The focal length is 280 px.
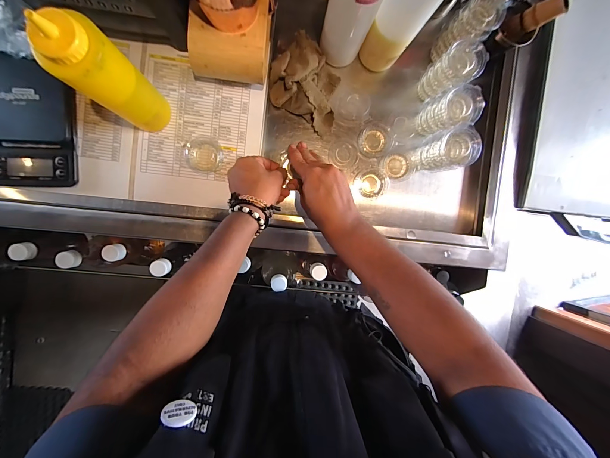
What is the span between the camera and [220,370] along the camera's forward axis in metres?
0.260

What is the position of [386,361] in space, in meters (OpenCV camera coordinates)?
(0.093, 0.151, 0.317)

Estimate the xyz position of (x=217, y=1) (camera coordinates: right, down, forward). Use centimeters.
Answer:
(-10.7, -27.8, 33.8)

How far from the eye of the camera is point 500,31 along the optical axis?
458 mm

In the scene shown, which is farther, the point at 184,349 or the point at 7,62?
the point at 7,62

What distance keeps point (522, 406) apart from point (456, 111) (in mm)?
402

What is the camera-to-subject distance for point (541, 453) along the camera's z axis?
0.675 feet

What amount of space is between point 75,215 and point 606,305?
84.94 inches

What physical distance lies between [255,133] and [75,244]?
1.521 feet

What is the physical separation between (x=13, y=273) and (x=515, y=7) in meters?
1.796

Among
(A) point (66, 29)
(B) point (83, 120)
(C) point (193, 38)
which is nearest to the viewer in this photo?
(A) point (66, 29)

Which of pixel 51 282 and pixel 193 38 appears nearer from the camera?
pixel 193 38

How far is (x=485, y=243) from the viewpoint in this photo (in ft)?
1.691

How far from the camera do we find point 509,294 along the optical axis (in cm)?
151.1

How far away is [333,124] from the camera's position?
0.498 metres

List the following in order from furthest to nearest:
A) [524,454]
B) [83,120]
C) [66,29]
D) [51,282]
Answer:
[51,282] > [83,120] > [66,29] > [524,454]

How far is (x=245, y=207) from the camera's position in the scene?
35.7cm

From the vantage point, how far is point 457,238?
1.653ft

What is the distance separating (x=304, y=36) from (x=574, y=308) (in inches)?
73.75

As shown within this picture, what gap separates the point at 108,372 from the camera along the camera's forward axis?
0.249 meters

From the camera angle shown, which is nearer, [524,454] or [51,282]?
[524,454]

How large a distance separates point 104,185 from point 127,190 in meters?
0.035

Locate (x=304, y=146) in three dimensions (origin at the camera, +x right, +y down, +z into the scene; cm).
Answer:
(-0.1, -14.0, 46.7)
